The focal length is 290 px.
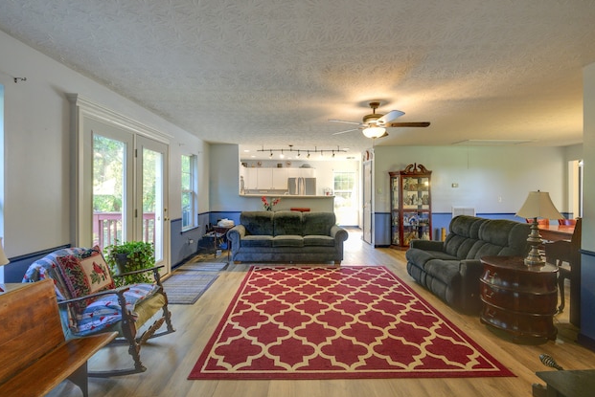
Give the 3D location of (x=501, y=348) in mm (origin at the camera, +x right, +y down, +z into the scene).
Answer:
(1715, 1264, 2437)

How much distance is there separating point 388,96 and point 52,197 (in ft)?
11.2

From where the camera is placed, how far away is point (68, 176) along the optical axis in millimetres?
2606

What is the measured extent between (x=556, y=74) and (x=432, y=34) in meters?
1.61

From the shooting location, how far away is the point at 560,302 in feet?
10.9

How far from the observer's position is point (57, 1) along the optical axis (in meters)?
1.66

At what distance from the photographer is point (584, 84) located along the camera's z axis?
8.27 ft

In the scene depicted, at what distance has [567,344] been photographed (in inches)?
98.3

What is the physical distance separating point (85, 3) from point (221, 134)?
3823 millimetres

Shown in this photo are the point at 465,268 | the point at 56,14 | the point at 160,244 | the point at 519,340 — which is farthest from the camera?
the point at 160,244

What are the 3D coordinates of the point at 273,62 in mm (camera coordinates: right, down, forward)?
(-202, -1148, 2442)

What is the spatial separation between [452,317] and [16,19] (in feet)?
14.2

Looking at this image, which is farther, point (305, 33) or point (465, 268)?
point (465, 268)

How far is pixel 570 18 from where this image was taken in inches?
70.9

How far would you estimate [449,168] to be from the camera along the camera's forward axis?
6.82 m

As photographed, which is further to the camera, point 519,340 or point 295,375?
point 519,340

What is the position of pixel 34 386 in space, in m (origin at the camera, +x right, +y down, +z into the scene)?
(-1.21, 0.87, 1.34)

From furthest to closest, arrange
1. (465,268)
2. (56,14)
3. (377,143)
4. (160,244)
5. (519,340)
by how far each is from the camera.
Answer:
(377,143)
(160,244)
(465,268)
(519,340)
(56,14)

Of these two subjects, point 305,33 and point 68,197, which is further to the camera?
point 68,197

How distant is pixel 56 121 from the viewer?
97.0 inches

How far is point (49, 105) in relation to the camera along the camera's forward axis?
2395 mm

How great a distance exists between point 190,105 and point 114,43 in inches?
61.0

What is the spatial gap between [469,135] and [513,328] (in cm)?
398
